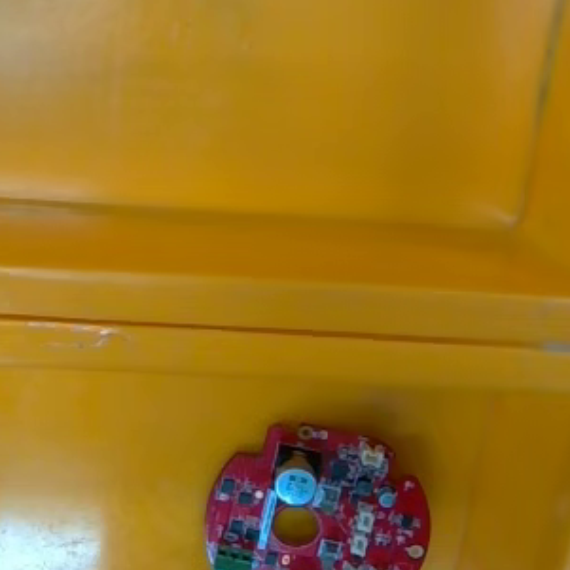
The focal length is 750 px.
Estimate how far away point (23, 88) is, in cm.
25.6
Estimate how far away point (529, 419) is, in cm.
27.3
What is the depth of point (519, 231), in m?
0.276
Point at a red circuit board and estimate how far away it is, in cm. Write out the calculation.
Position in the image: (358, 504)
Edges: (213, 488), (421, 560)
Size in the image = √((421 − 213)² + (560 − 488)²) = 220 px
Real size ≈ 9.0 cm
Depth = focal length × real size ÷ size in the image = 750 × 9.0 ÷ 220 = 30.7 cm
